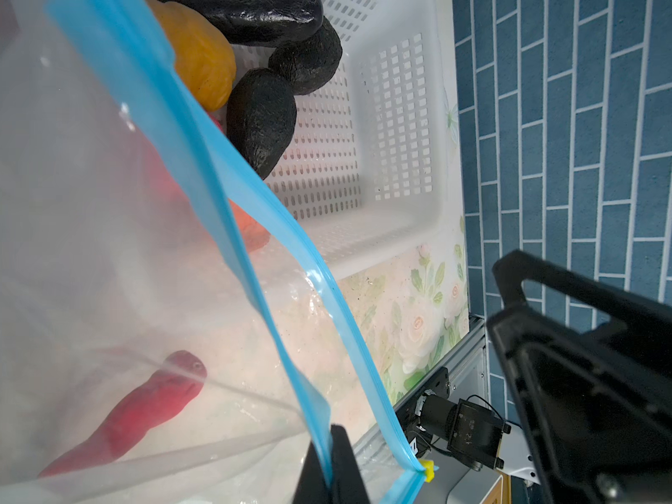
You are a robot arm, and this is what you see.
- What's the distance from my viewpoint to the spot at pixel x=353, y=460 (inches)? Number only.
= 2.8
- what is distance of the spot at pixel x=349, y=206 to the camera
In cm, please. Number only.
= 40.0
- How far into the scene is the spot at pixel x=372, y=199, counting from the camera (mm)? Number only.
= 409
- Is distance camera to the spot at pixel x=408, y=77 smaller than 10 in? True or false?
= false
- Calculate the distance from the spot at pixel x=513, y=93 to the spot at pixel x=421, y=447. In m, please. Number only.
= 0.686
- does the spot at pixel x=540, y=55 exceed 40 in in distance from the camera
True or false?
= false
